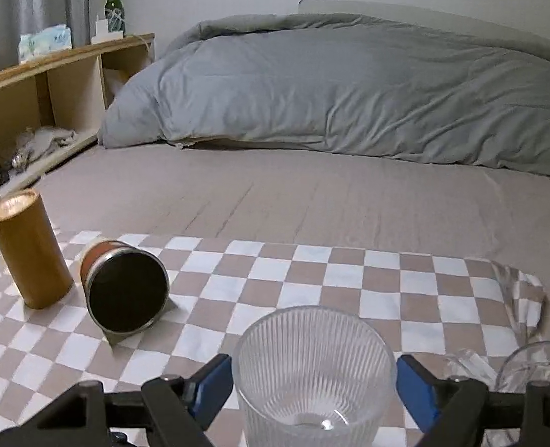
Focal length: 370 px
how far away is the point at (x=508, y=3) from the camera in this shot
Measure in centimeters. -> It's 93.7 centimeters away.
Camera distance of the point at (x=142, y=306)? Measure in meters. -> The point at (x=142, y=306) sits about 0.338 meters away.
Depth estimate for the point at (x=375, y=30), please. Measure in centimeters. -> 102.5 centimeters, roughly.
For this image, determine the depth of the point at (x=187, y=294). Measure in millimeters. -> 373 millimeters from the camera.
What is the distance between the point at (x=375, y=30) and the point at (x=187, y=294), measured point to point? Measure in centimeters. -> Close to 101.6 centimeters.
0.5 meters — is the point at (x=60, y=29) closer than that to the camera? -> nope
